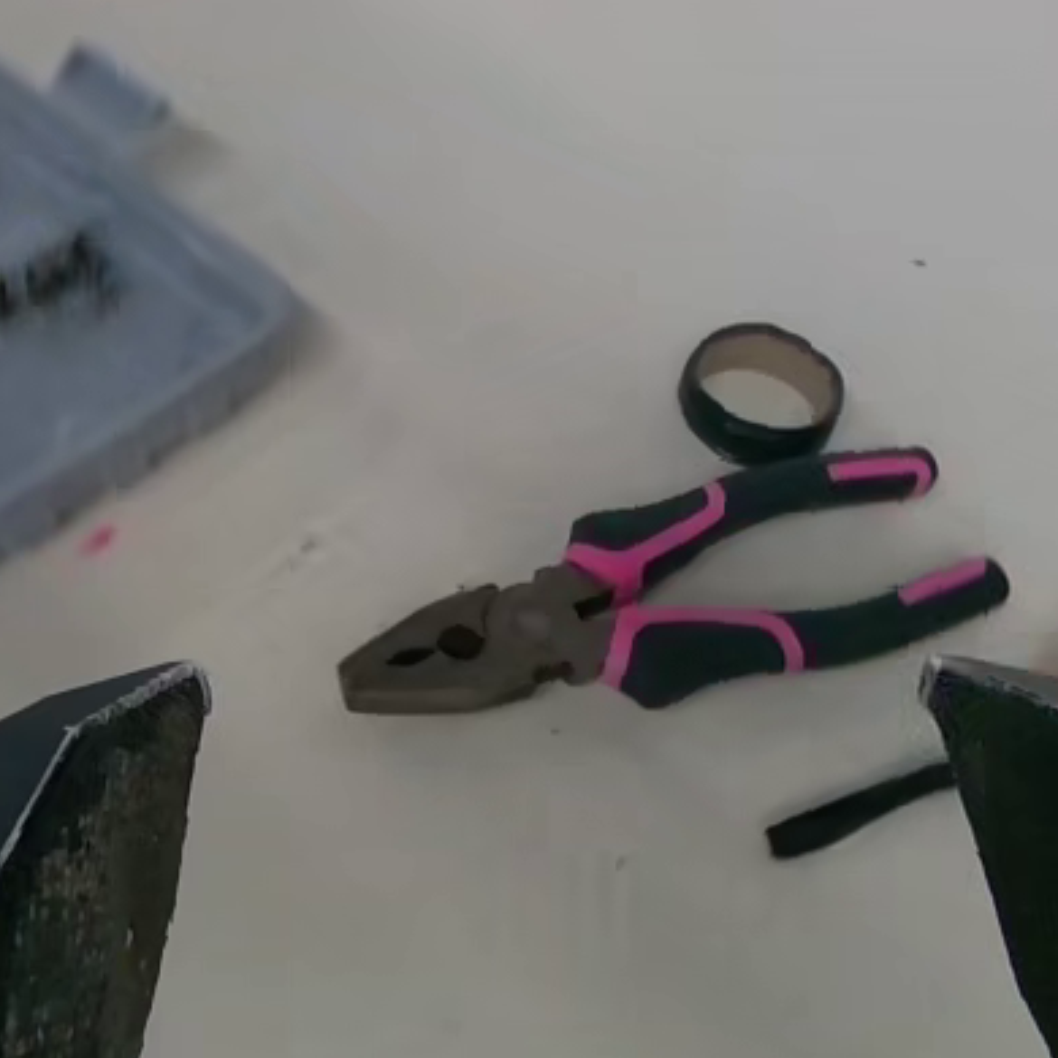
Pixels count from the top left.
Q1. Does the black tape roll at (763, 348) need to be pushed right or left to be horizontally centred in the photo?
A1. Left.

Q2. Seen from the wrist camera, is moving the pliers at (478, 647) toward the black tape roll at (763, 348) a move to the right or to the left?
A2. Right.

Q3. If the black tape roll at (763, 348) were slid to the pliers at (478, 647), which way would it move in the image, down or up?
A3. Down.

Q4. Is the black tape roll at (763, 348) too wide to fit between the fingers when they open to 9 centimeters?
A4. No.

